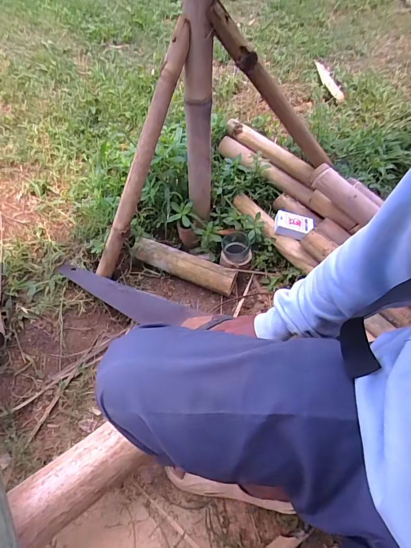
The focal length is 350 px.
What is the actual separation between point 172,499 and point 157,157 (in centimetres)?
71.1

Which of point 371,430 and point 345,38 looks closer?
point 371,430

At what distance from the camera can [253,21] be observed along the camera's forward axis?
4.665ft

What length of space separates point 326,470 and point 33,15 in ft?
6.640

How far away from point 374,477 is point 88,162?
3.250 ft

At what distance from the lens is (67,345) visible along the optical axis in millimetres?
800

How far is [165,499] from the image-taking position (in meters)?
0.621

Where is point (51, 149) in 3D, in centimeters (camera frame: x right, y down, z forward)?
(-46.5, -37.5, 103.7)

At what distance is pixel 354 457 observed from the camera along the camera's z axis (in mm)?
389

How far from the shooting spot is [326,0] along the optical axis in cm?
152.1

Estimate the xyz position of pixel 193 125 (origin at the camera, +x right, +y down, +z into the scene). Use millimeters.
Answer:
(-26, -312, 728)

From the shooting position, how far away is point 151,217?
943 mm

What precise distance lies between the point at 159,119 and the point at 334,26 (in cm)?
122.1

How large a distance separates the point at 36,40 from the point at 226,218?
1224 millimetres

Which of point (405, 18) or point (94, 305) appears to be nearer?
point (94, 305)

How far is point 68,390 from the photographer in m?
0.732

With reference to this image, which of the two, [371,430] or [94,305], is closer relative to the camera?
[371,430]

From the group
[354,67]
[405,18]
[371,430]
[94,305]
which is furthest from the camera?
[405,18]

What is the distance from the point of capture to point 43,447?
0.671m

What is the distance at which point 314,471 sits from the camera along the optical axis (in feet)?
1.286

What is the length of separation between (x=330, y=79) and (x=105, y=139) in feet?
2.623

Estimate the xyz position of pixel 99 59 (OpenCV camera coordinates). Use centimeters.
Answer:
(-40.6, -81.8, 131.6)

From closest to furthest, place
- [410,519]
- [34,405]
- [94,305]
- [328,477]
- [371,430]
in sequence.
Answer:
[410,519]
[371,430]
[328,477]
[34,405]
[94,305]
